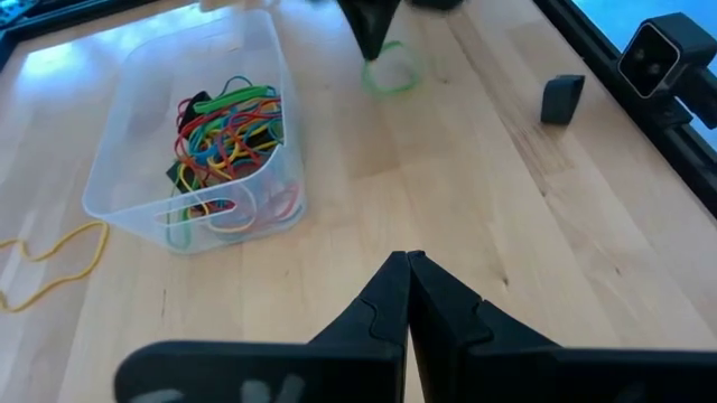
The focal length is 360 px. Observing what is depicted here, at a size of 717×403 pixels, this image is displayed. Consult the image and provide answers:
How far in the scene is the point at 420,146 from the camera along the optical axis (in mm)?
313

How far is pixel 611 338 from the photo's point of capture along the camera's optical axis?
212mm

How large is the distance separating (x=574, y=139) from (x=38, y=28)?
76.4 centimetres

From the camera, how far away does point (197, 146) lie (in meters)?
0.32

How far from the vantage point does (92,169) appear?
37.9cm

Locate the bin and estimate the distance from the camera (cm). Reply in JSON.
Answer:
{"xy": [136, 134], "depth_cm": 39.6}

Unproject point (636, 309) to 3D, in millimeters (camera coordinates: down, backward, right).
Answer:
(63, -218, 167)

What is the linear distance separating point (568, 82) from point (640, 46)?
0.05 metres

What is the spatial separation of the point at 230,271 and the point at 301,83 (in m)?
0.21

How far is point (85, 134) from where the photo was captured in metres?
0.41

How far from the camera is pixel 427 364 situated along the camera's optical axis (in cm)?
8.0

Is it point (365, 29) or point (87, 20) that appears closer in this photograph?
point (365, 29)

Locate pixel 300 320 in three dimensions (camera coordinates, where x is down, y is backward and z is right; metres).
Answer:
(0.081, -0.253, -0.042)

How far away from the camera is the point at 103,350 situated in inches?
10.59

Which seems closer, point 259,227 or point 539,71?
point 259,227

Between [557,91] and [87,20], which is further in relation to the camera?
[87,20]

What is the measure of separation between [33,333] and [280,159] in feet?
0.84

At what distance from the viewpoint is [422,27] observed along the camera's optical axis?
399 millimetres
